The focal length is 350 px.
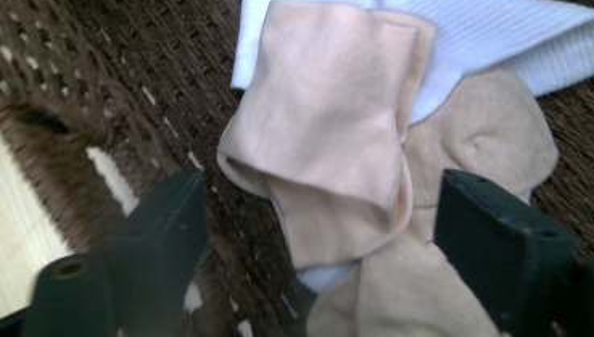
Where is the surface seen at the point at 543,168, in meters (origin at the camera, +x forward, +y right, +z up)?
(0.160, 0.111, 0.000)

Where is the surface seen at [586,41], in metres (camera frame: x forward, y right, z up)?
(0.171, 0.140, 0.062)

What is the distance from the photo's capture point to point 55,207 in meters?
0.097

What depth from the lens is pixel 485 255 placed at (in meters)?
0.078

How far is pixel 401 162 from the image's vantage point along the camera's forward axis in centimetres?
16.9

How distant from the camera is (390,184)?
16.4cm

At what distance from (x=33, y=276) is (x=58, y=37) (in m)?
0.151

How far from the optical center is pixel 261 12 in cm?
20.2

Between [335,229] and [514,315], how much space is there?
11.0 cm

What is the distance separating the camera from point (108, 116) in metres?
0.153

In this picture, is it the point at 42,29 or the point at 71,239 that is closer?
the point at 71,239

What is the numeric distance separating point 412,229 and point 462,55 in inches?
3.50

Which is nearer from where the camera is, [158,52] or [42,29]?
[42,29]

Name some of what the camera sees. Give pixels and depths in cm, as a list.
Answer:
- white ribbed sock [504,31]: 16.9 cm
- folded peach-coloured sock [327,128]: 16.2 cm

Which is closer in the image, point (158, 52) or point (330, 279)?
point (330, 279)

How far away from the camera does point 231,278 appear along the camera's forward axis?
6.16 inches

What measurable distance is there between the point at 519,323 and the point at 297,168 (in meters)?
0.105

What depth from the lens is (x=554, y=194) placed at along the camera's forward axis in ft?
0.601
